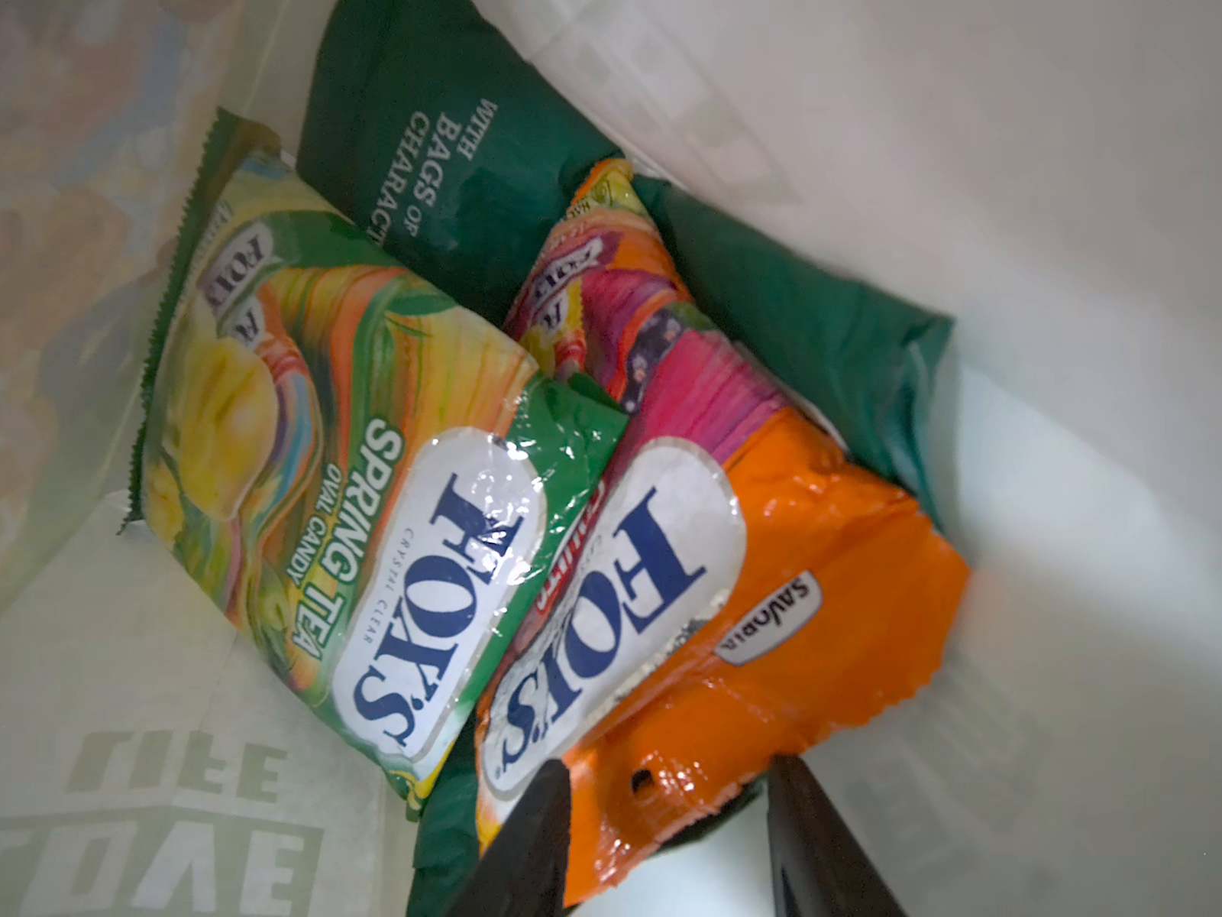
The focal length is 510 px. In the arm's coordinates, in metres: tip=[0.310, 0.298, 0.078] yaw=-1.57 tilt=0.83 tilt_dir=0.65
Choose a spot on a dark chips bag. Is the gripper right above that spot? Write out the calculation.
Dark chips bag: pixel (438, 159)
Going straight down, the gripper lands at: (678, 777)
Gap right in the picture ~ -0.076 m
Gap up in the picture ~ 0.151 m
Picture right, in the arm's axes = (cos(yaw), sin(yaw)) = (cos(-1.57), sin(-1.57)) = (0.001, -1.000)
Picture up, in the arm's axes = (-sin(yaw), cos(yaw)) = (1.000, 0.001)
Move = gap right * picture right + gap up * picture up = -0.076 * (0.001, -1.000) + 0.151 * (1.000, 0.001) = (0.151, 0.076) m
Goal = tip + move = (0.310, 0.298) + (0.151, 0.076) = (0.461, 0.374) m
Distance to move = sqrt(0.151**2 + 0.076**2) = 0.169 m
Lined up (within 0.02 m)? 0.169 >= 0.02, so no
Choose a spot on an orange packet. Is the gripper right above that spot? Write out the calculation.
Orange packet: pixel (758, 595)
Going straight down, the gripper lands at: (678, 777)
Gap right in the picture ~ 0.018 m
Gap up in the picture ~ 0.032 m
Picture right, in the arm's axes = (cos(yaw), sin(yaw)) = (cos(-1.57), sin(-1.57)) = (0.001, -1.000)
Picture up, in the arm's axes = (-sin(yaw), cos(yaw)) = (1.000, 0.001)
Move = gap right * picture right + gap up * picture up = 0.018 * (0.001, -1.000) + 0.032 * (1.000, 0.001) = (0.032, -0.018) m
Goal = tip + move = (0.310, 0.298) + (0.032, -0.018) = (0.342, 0.280) m
Distance to move = sqrt(0.032**2 + (-0.018)**2) = 0.037 m
Lined up (within 0.02 m)? 0.037 >= 0.02, so no
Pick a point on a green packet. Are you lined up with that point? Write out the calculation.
Green packet: pixel (344, 476)
Going straight down, the gripper lands at: (678, 777)
Gap right in the picture ~ -0.082 m
Gap up in the picture ~ 0.059 m
Picture right, in the arm's axes = (cos(yaw), sin(yaw)) = (cos(-1.57), sin(-1.57)) = (0.001, -1.000)
Picture up, in the arm's axes = (-sin(yaw), cos(yaw)) = (1.000, 0.001)
Move = gap right * picture right + gap up * picture up = -0.082 * (0.001, -1.000) + 0.059 * (1.000, 0.001) = (0.059, 0.082) m
Goal = tip + move = (0.310, 0.298) + (0.059, 0.082) = (0.369, 0.380) m
Distance to move = sqrt(0.059**2 + 0.082**2) = 0.101 m
Lined up (within 0.02 m)? 0.101 >= 0.02, so no
